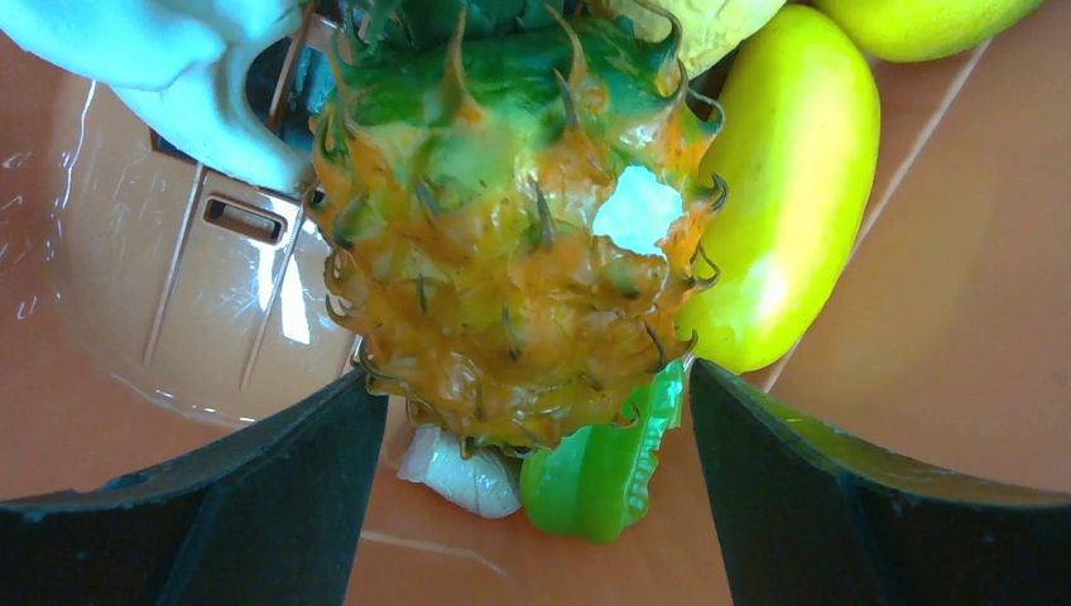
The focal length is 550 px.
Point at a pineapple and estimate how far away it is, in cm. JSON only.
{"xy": [489, 129], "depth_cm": 8.8}
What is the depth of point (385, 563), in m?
0.186
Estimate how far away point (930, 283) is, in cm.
16.1
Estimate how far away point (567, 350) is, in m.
0.106
